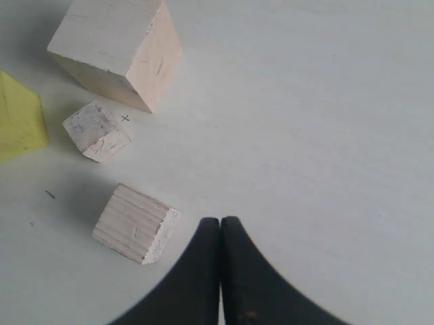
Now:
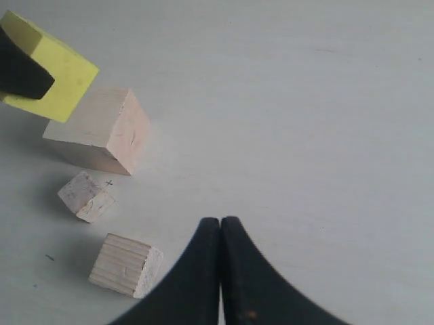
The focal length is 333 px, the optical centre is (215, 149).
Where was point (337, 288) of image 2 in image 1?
[384, 290]
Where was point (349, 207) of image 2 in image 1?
[419, 196]
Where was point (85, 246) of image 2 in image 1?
[92, 188]
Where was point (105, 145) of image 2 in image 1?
[125, 72]
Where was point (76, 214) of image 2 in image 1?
[83, 153]
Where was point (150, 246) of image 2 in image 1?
[168, 208]
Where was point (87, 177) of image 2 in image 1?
[100, 109]
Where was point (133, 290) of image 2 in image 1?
[142, 257]
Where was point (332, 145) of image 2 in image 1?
[411, 114]
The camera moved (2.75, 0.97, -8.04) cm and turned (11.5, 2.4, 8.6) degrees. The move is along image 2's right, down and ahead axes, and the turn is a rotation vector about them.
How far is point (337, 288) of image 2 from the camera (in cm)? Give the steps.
Same point in image 1: (384, 290)
Lens distortion: small
Without the rotation = (384, 290) rotated by (-11.5, -2.4, -8.6) degrees = (409, 343)
Parallax in x = 409 - 337 = 72 px
Pixels from centre = 409 - 215 = 194 px
Depth = (focal length * move right - pixels from centre * move ahead) / parallax = (333 * 2.75 - 194 * (-8.04)) / 72 = (915.75 - (-1559.76)) / 72 = 2475.51 / 72 = 34.4 cm
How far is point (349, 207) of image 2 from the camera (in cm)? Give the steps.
Same point in image 1: (419, 196)
Lens distortion: small
Without the rotation = (419, 196) rotated by (-11.5, -2.4, -8.6) degrees = (418, 233)
Parallax in x = 418 - 349 = 69 px
Pixels from centre = 418 - 215 = 203 px
Depth = (focal length * move right - pixels from centre * move ahead) / parallax = (333 * 2.75 - 203 * (-8.04)) / 69 = (915.75 - (-1632.12)) / 69 = 2547.87 / 69 = 36.9 cm
